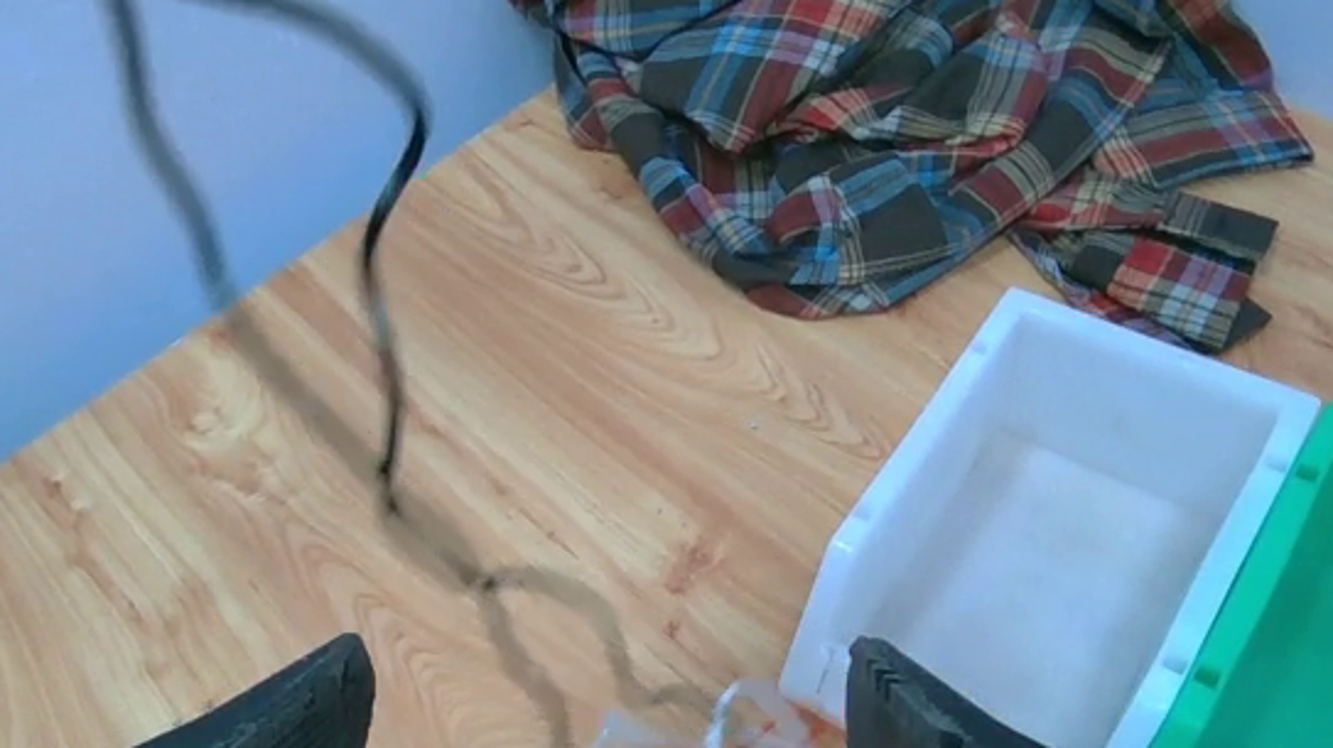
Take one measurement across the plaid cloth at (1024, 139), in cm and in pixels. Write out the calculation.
True size: about 40.2 cm
Edge pixels: (562, 101), (1301, 163)
Size in pixels = sqrt((1301 - 562)^2 + (163 - 101)^2) = 742 px
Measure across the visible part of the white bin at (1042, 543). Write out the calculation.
True size: about 11.9 cm
Edge pixels: (886, 464), (1209, 625)
Size in pixels = sqrt((1209 - 886)^2 + (625 - 464)^2) = 361 px
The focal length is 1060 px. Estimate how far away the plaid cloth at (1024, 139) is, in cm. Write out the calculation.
Depth = focal length * true size / size in pixels = 1060 * 40.2 / 742 = 57.4 cm
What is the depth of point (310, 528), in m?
0.510
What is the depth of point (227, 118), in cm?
57.9
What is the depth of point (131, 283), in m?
0.595
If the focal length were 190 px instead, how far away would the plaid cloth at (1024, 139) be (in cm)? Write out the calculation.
Depth = focal length * true size / size in pixels = 190 * 40.2 / 742 = 10.3 cm
